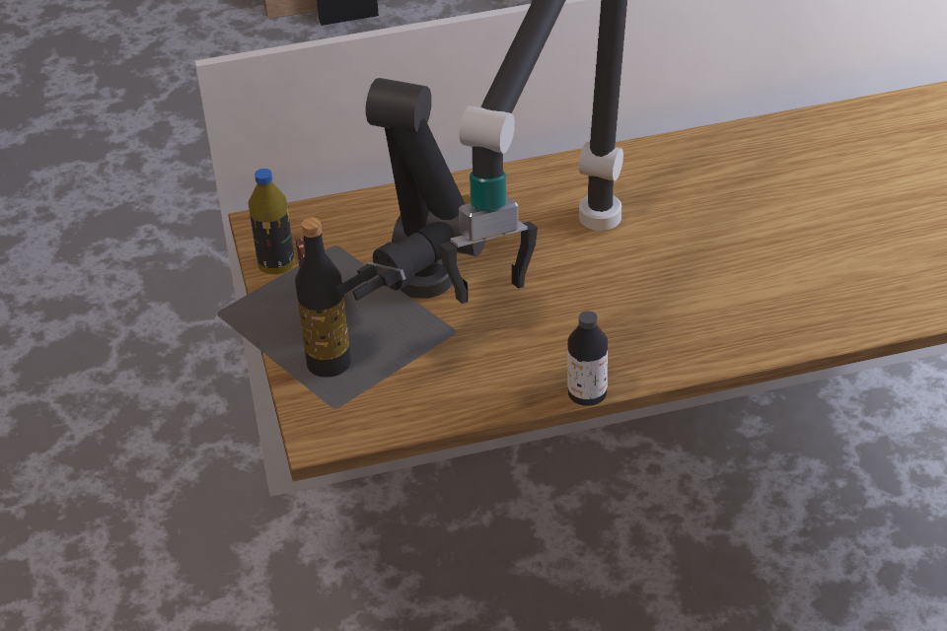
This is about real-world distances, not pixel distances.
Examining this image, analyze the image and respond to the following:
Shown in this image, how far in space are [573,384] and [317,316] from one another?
432 mm

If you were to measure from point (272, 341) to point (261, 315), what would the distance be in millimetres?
75

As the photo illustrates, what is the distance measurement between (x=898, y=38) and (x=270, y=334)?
1417mm

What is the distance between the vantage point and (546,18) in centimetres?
259.3

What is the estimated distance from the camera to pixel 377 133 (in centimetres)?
325.7

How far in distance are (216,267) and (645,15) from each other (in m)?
1.610

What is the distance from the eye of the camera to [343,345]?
2855 mm

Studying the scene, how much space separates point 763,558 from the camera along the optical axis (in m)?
3.630

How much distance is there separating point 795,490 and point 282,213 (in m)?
1.410

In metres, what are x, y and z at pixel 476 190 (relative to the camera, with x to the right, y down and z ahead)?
(0.005, -0.186, 2.548)

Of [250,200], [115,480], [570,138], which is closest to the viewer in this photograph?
[250,200]

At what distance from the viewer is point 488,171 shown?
2.532 meters

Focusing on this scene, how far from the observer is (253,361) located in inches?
139.63

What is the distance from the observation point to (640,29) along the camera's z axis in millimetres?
3256

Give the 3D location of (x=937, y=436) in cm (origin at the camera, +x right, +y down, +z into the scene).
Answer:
(105.2, 27.4, 387.8)

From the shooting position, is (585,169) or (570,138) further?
(570,138)

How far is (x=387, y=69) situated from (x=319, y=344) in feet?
2.016

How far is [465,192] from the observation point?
325.0 centimetres

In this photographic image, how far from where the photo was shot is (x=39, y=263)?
4466 mm

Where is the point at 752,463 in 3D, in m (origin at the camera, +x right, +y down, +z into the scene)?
(0.625, 0.333, 3.836)

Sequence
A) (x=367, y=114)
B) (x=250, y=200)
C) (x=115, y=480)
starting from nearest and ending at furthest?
(x=367, y=114)
(x=250, y=200)
(x=115, y=480)

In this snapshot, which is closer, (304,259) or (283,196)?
(304,259)

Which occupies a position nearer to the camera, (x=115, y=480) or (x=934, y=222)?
(x=934, y=222)
